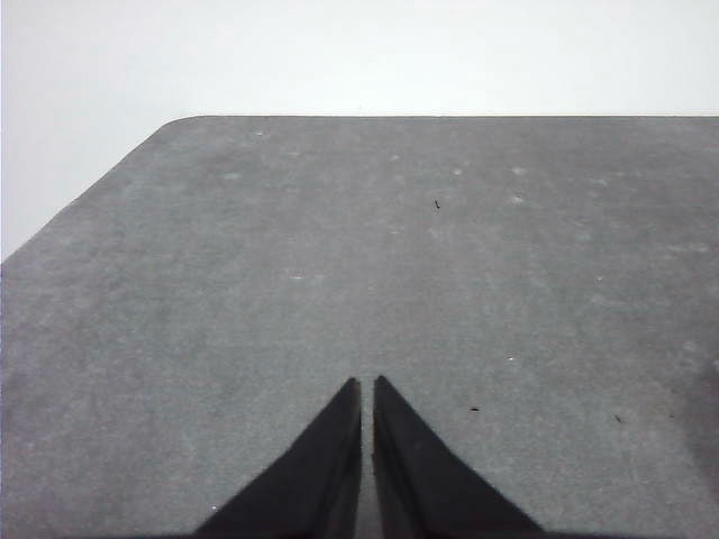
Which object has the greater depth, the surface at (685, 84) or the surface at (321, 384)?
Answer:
Looks like the surface at (685, 84).
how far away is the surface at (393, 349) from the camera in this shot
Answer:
Looks like 31cm.
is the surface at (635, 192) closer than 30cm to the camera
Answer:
no
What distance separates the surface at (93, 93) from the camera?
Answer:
69cm or so.
